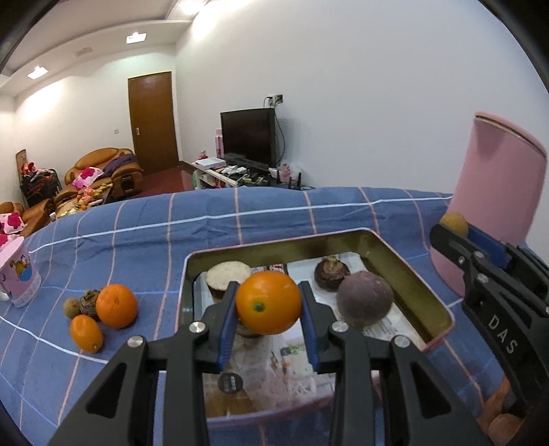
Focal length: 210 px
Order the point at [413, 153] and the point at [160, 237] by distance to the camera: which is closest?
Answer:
The point at [160, 237].
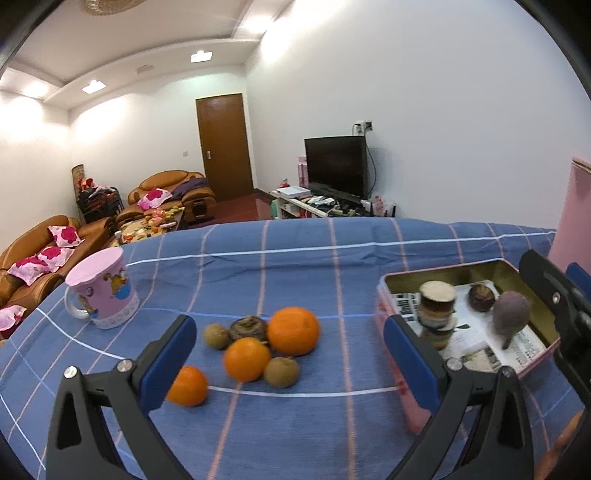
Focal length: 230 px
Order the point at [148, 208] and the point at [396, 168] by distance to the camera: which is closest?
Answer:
The point at [396, 168].
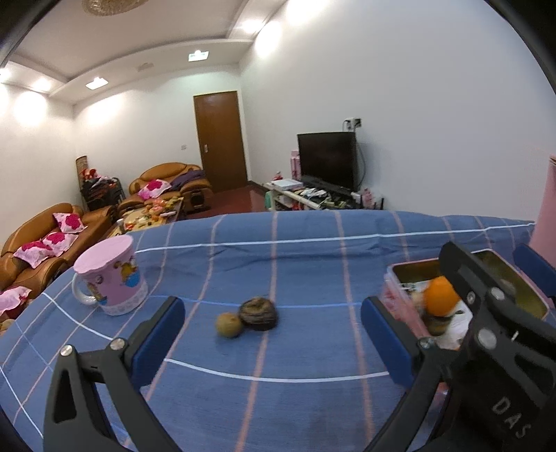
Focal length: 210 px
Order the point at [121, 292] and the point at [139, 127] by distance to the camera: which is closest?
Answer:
The point at [121, 292].
